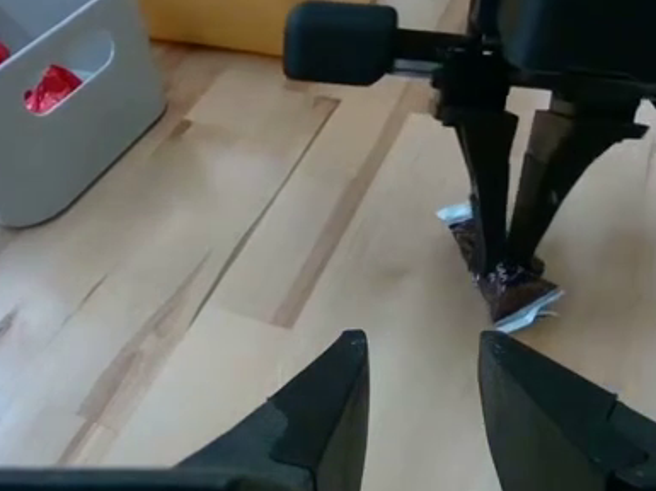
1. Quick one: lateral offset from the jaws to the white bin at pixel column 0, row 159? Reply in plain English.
Should be 183 millimeters left.
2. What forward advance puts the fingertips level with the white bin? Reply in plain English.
155 millimeters more.
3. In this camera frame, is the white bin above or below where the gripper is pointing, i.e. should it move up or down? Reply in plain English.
Up, in its own frame.
